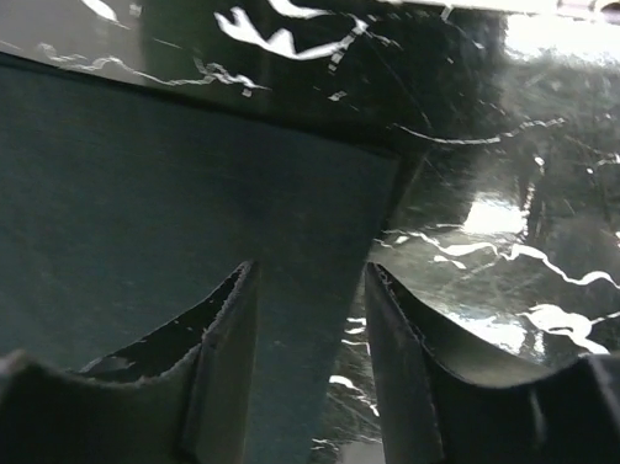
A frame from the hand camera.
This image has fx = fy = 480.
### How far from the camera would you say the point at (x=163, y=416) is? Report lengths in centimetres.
Roughly 6.1 cm.

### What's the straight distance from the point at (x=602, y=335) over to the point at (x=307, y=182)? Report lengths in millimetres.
Roughly 109 mm.

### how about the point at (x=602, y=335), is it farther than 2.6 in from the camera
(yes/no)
Yes.

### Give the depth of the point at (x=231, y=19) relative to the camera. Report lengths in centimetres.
Roughly 12.8 cm.

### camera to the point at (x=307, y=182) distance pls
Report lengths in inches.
Roughly 5.9 in.

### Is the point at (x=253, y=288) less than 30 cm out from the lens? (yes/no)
Yes.

